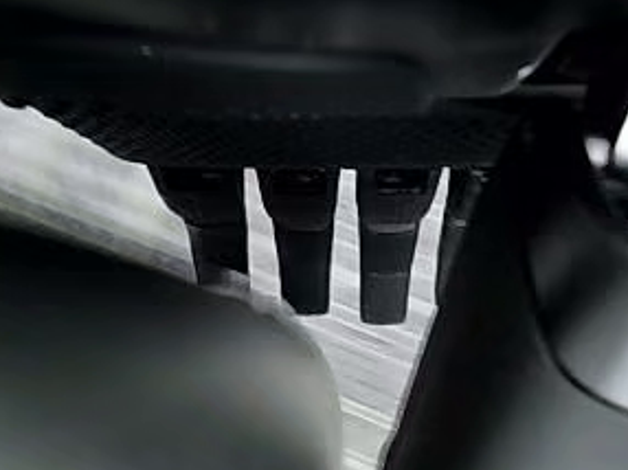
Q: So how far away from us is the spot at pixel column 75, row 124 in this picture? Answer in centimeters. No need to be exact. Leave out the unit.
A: 8
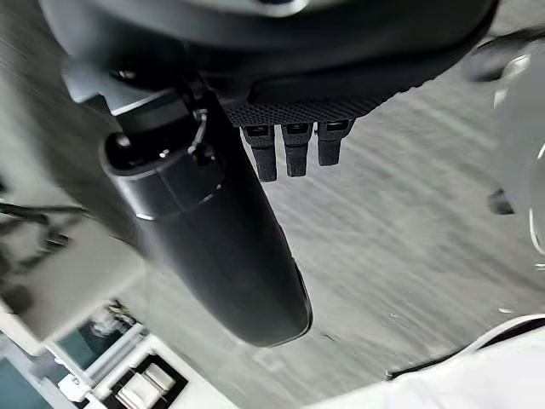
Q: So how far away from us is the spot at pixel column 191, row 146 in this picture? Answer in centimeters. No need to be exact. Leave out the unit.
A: 6
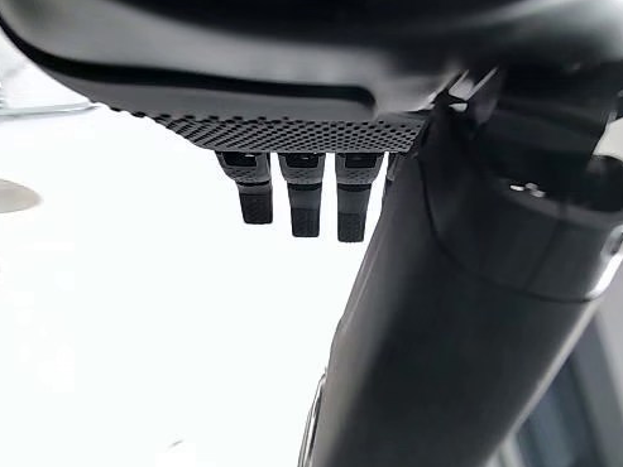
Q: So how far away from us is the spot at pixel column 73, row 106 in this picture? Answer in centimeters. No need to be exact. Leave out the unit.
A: 81
